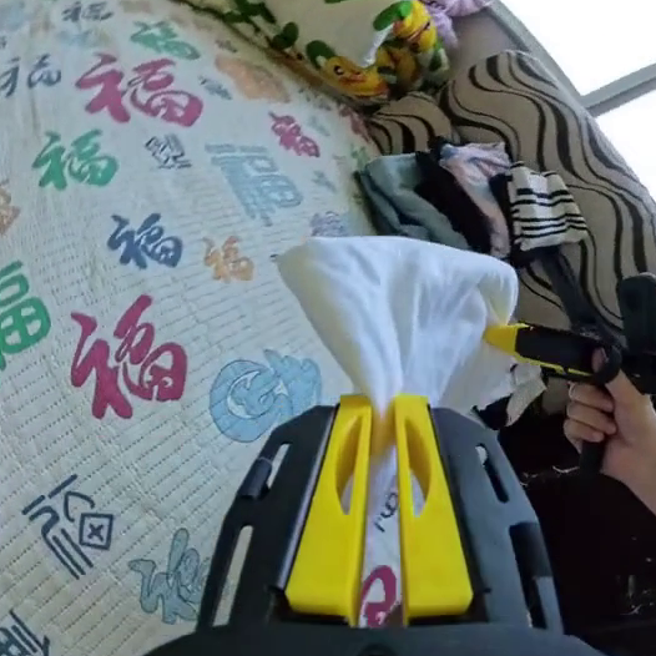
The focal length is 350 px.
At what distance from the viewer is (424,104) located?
0.767 meters

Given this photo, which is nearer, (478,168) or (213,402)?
(213,402)

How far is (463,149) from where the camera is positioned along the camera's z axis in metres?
0.573

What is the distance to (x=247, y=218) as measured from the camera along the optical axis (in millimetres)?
420

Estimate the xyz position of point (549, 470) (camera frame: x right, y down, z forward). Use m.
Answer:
(0.431, 0.270, 0.554)

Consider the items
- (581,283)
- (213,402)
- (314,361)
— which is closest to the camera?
(213,402)

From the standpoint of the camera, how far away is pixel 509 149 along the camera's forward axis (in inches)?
26.83

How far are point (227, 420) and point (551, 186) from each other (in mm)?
734

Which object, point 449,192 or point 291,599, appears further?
point 449,192

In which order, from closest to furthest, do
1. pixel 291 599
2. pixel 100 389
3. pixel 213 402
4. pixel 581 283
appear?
pixel 291 599 < pixel 100 389 < pixel 213 402 < pixel 581 283

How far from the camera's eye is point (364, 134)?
0.802 m

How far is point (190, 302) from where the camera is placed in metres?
0.326

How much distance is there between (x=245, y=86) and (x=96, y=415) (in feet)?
1.934

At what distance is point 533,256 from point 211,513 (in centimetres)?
68.8

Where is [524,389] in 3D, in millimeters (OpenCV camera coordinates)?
(416, 122, 658)

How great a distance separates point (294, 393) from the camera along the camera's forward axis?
0.352m

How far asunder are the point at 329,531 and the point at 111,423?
9.49 inches

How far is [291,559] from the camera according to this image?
6.3cm

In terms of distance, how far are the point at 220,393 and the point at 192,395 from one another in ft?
0.085

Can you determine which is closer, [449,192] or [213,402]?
[213,402]

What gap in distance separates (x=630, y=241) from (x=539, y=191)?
267mm

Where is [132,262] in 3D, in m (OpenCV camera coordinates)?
(-0.181, -0.065, 0.303)

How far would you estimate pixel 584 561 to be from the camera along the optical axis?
0.486m
